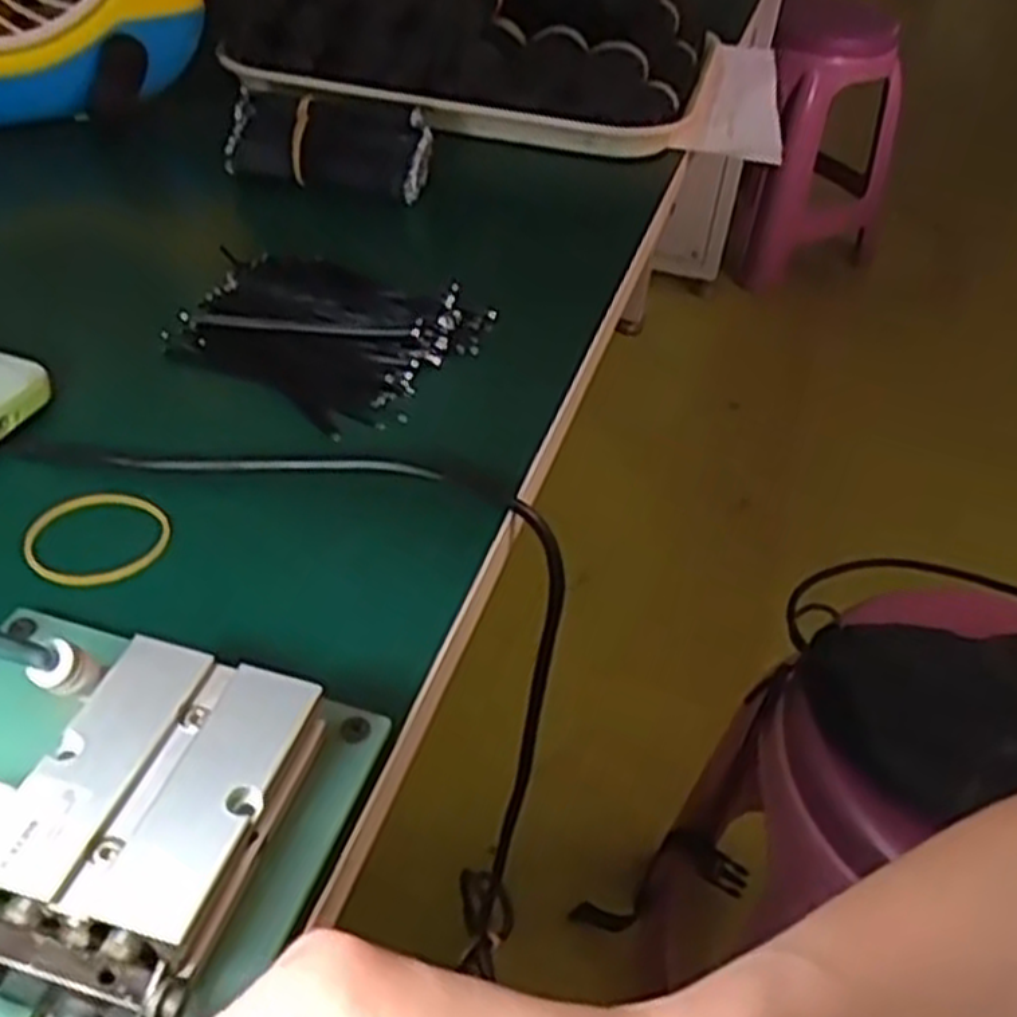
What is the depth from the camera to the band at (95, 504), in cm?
35.6
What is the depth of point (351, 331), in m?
0.443
